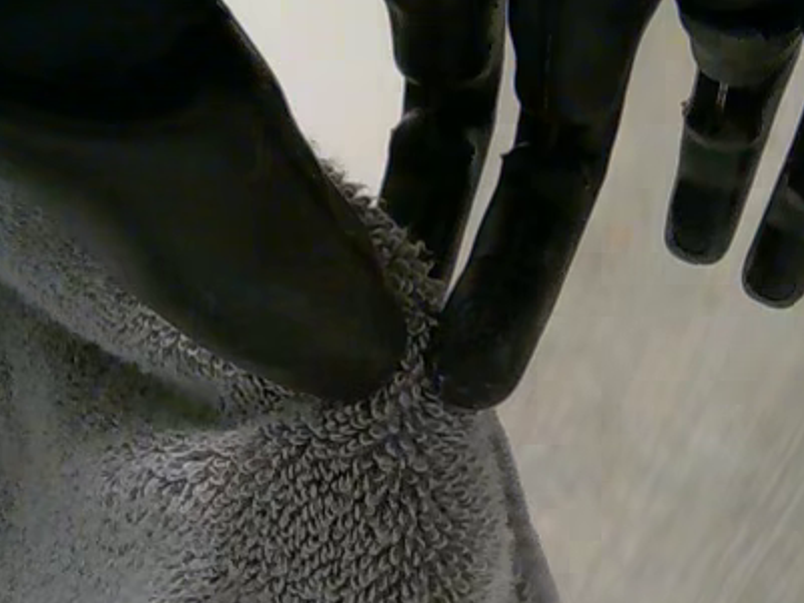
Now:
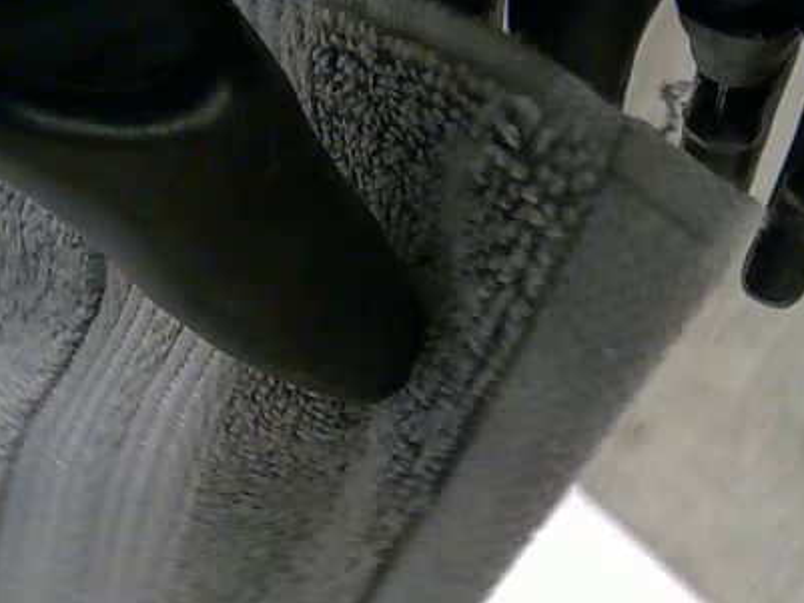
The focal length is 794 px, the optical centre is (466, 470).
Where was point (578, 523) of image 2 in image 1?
out of view
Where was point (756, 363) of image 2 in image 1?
out of view
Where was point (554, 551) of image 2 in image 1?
out of view
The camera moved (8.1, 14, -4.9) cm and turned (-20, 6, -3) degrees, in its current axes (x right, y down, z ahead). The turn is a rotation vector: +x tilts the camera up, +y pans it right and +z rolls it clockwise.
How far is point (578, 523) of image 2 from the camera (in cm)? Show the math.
Same point in image 1: out of view, so can't triangulate
Depth ≈ 66.6 cm
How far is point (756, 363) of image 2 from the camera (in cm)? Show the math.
Same point in image 1: out of view, so can't triangulate
Depth ≈ 62.8 cm
